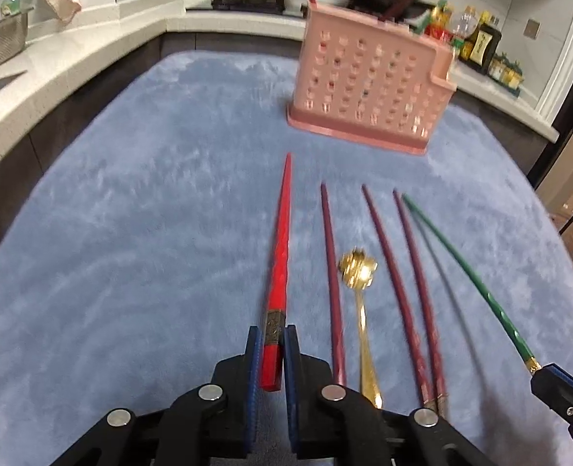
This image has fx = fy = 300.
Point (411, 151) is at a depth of 355 millimeters.
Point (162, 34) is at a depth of 589 millimeters.
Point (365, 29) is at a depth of 241 millimeters.
